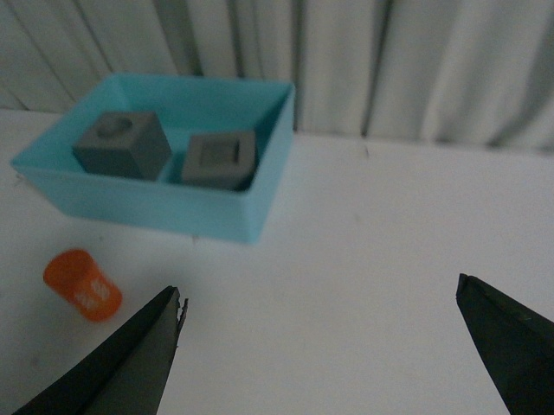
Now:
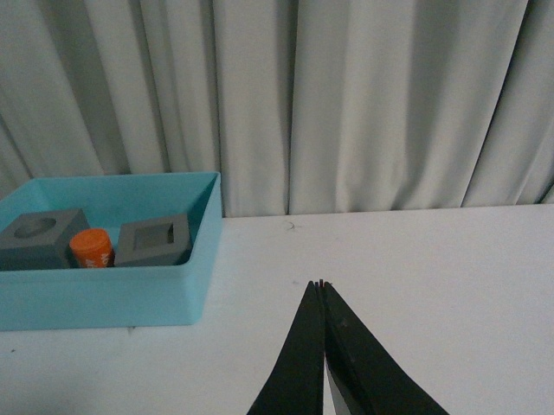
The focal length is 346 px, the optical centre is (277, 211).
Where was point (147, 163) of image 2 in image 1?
[220, 67]
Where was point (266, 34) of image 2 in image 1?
out of view
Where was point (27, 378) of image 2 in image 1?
[111, 265]
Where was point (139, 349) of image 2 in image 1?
[201, 258]
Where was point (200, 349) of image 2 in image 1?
[255, 269]
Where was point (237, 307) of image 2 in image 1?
[295, 233]
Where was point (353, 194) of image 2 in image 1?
[445, 123]
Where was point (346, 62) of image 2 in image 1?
out of view
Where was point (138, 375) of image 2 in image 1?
[198, 282]
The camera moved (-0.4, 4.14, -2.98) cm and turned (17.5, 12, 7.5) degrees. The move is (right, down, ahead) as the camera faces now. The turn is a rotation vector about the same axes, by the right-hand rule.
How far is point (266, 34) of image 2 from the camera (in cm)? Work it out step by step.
In image 1: out of view, so can't triangulate
Depth ≈ 46.2 cm
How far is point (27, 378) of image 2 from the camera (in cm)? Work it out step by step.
In image 1: (111, 265)
Lens distortion: small
Without the rotation = (111, 265) rotated by (-17.5, -12, -7.5) degrees = (0, 435)
Shift in y = 435 - 378 = 57 px
Pixels from centre = 435 - 211 = 224 px
Depth = (focal length · move down - pixels from centre · move ahead) / shift = (346 · 4.14 - 224 · (-2.98)) / 57 = (1432.44 - (-667.52)) / 57 = 2099.96 / 57 = 36.8 cm
